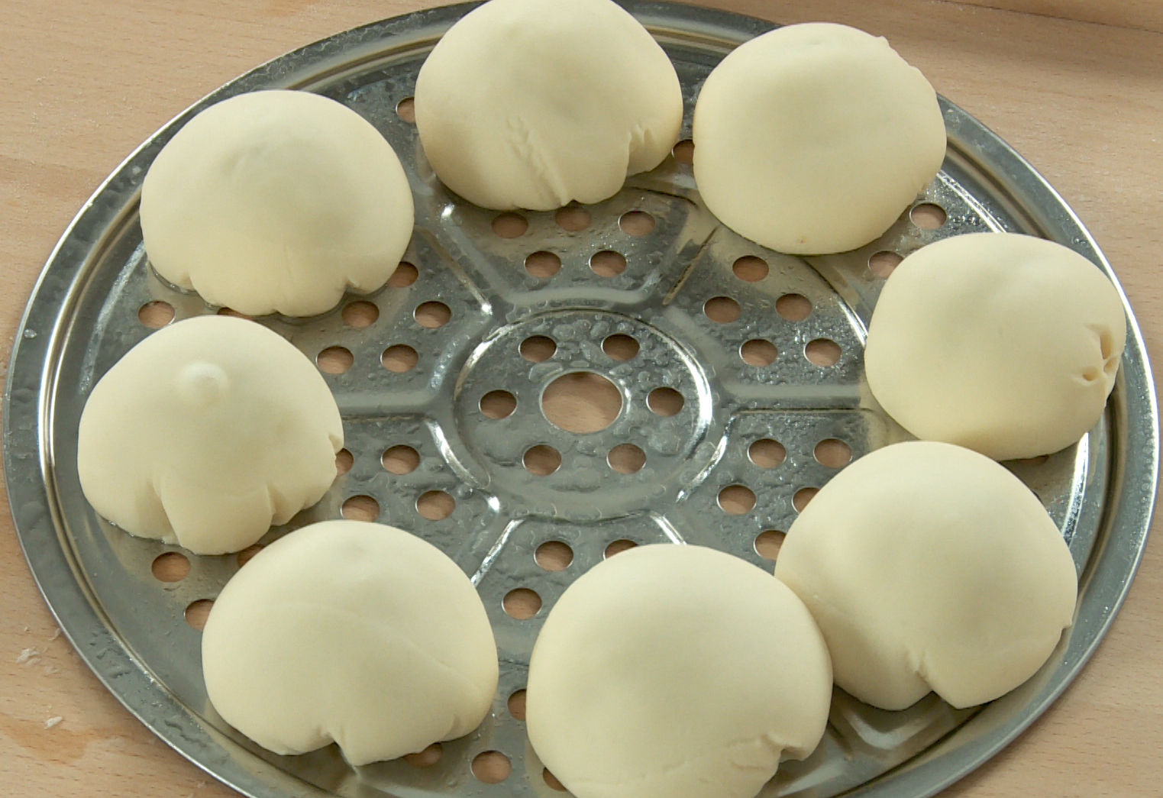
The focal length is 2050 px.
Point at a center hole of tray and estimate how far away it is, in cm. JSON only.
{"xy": [582, 402], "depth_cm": 54.2}
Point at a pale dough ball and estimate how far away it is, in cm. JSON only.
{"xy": [349, 644], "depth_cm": 45.2}
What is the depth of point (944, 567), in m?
0.463
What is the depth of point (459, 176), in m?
0.570
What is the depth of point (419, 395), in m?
0.536
